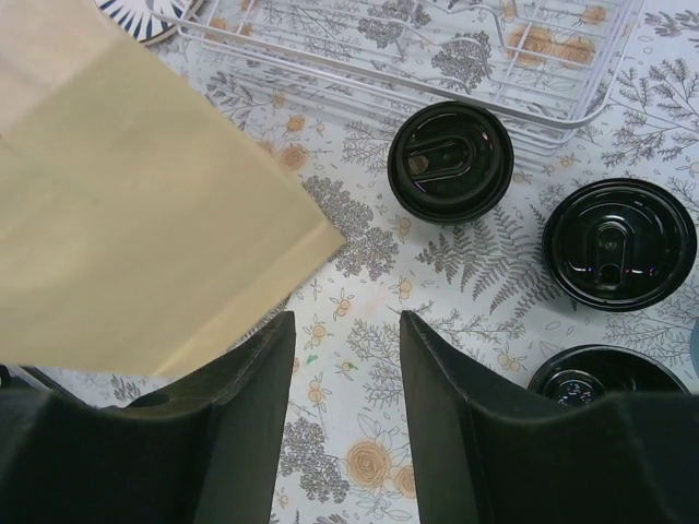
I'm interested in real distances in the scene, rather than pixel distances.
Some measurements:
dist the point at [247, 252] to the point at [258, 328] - 12.9 cm.
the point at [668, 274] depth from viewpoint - 27.6 cm.
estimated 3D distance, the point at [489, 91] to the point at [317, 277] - 24.2 cm.
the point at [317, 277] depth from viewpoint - 42.7 cm.
